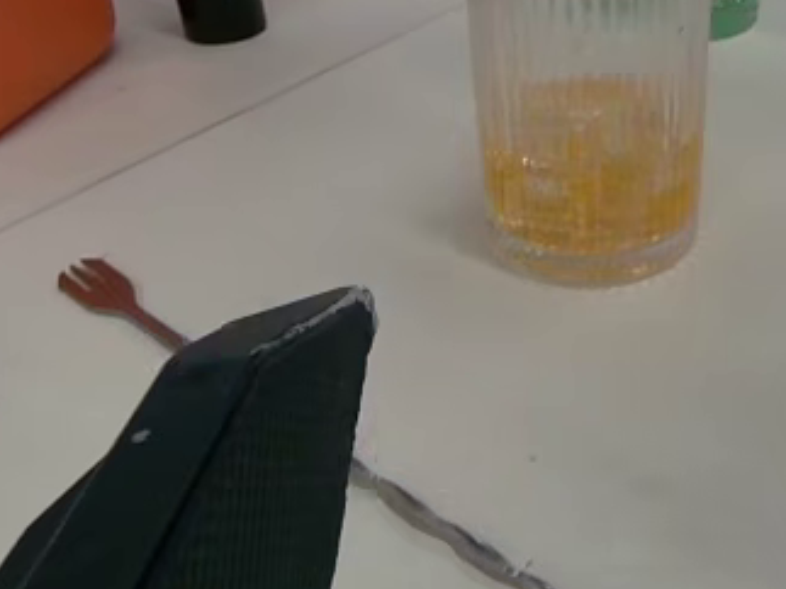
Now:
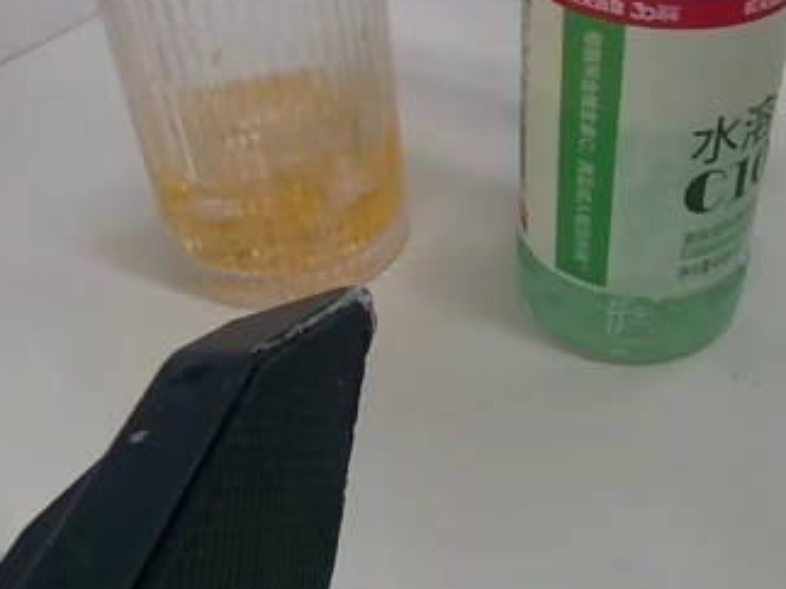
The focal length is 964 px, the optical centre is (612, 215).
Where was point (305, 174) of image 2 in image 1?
[621, 165]
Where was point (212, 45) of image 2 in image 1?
[563, 39]
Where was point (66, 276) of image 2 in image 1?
[389, 251]
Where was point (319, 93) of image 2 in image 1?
[645, 90]
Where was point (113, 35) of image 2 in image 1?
[473, 30]
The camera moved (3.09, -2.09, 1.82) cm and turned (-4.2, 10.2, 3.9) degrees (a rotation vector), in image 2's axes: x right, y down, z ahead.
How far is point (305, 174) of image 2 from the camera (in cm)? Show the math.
Same point in image 1: (621, 165)
Lens distortion: small
Without the rotation = (621, 165) rotated by (4.2, -10.2, -3.9) degrees = (441, 98)
Disparity in x = 441 - 305 = 136 px
Pixels from centre = 441 - 612 = -171 px
Depth = (focal length · move right - pixels from centre · move ahead) / disparity = (964 · 3.09 - (-171) · 1.82) / 136 = (2978.76 - (-311.22)) / 136 = 3289.98 / 136 = 24.2 cm
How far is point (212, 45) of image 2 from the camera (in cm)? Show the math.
Same point in image 1: (563, 39)
Lens distortion: small
Without the rotation = (563, 39) rotated by (4.2, -10.2, -3.9) degrees = (370, -31)
Disparity in x = 370 - 212 = 158 px
Pixels from centre = 370 - 612 = -242 px
Depth = (focal length · move right - pixels from centre · move ahead) / disparity = (964 · 3.09 - (-242) · 1.82) / 158 = (2978.76 - (-440.44)) / 158 = 3419.2 / 158 = 21.6 cm
